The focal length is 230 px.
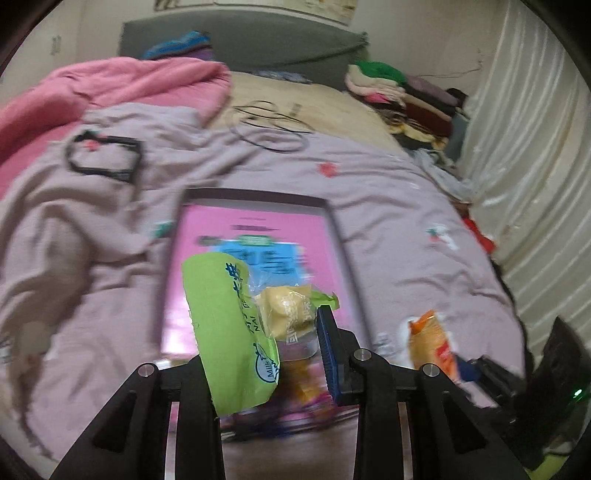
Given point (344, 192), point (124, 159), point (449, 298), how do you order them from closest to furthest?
1. point (124, 159)
2. point (449, 298)
3. point (344, 192)

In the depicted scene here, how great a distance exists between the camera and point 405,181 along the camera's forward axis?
56.3 cm

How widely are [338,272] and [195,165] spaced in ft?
1.02

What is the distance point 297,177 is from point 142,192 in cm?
29.3

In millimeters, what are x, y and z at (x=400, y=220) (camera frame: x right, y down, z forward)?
(229, -67, 432)

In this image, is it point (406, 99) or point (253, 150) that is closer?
point (253, 150)

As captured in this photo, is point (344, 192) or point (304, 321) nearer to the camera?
point (304, 321)

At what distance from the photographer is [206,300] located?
0.293 feet

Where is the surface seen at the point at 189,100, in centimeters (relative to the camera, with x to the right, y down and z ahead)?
(-31.1, -46.6, 53.4)

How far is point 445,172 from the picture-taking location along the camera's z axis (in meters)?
1.20

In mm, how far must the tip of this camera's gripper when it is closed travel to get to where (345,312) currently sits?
163

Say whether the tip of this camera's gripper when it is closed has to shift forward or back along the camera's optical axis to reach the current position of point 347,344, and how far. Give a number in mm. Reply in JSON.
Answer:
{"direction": "back", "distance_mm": 43}

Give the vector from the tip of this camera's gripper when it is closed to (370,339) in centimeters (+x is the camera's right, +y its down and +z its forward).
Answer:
(9.1, 6.4, 10.6)

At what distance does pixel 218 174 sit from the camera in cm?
37.5

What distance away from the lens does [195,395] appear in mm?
58

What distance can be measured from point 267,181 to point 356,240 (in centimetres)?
19.4

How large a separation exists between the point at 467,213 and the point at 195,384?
172.6cm

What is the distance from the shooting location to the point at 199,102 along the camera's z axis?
1.817 feet

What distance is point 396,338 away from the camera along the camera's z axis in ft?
0.87

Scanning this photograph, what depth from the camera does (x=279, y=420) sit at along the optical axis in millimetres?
153

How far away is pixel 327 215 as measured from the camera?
359 mm

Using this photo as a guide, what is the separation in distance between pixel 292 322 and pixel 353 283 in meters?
0.20

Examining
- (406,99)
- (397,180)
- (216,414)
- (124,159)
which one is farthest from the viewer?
(406,99)

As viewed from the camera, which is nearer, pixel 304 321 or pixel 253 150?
pixel 304 321

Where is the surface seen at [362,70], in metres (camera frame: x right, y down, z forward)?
(0.585, -1.491, 1.355)

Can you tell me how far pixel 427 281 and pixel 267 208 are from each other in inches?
11.22

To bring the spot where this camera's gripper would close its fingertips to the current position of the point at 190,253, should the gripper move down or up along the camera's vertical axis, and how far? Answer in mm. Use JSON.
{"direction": "up", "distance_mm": 34}
